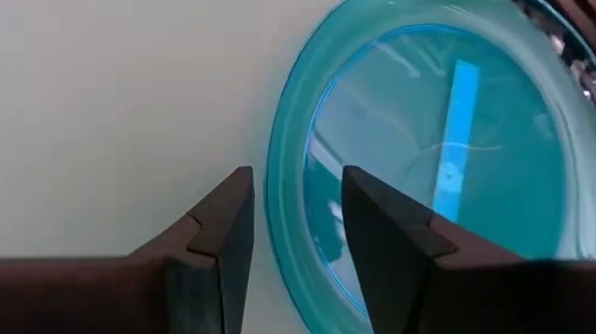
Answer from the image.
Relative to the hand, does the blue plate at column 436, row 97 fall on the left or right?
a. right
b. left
a
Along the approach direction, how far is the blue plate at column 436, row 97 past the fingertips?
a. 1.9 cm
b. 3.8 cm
b
